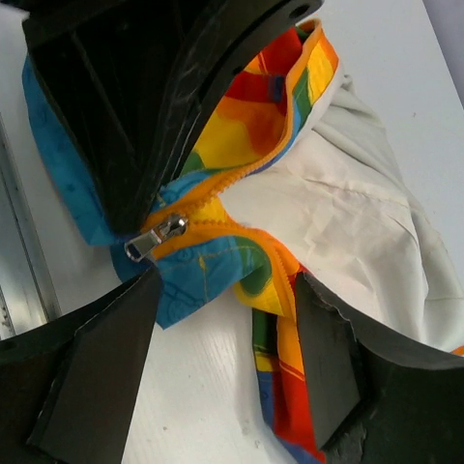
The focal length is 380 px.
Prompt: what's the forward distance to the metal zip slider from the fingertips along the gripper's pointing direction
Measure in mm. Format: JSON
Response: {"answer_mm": 19}

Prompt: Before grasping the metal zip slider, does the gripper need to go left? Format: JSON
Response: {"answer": true}

